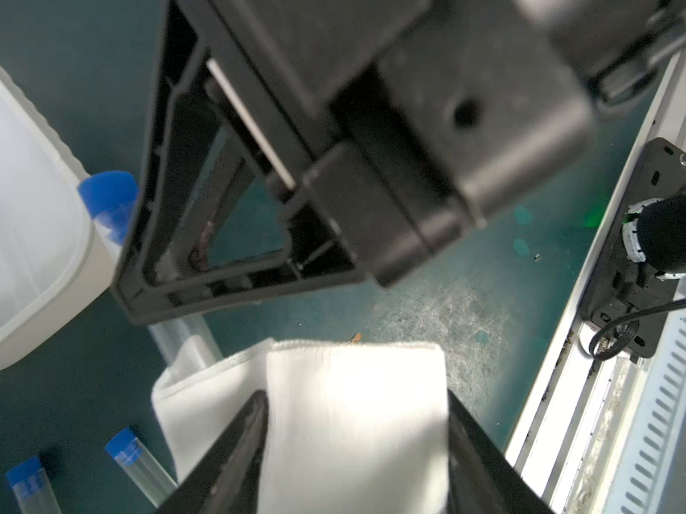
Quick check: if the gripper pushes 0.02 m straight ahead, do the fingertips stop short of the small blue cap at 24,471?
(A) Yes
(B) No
(A)
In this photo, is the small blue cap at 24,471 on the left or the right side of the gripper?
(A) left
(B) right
(A)
